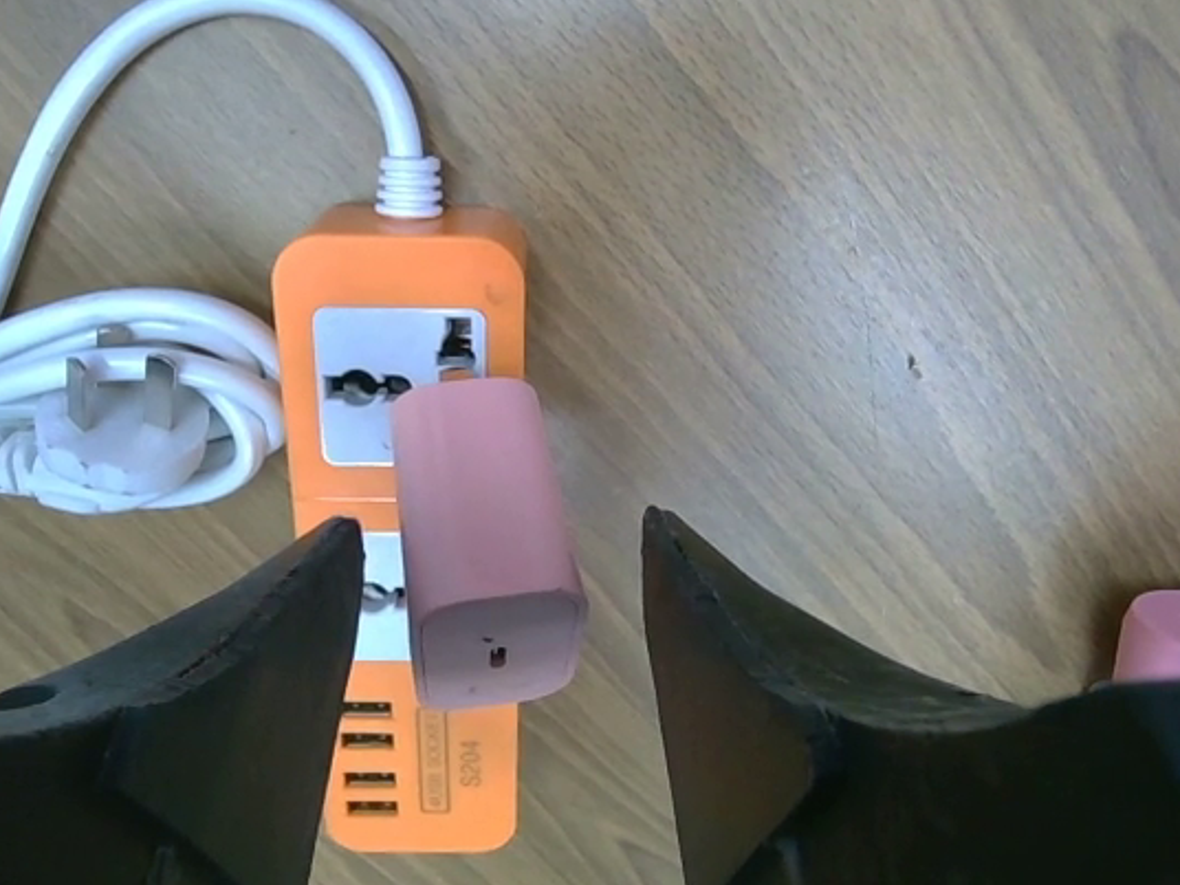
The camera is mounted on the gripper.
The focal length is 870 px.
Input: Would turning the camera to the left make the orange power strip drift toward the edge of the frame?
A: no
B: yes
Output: A
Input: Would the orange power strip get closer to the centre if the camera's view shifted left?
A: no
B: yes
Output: B
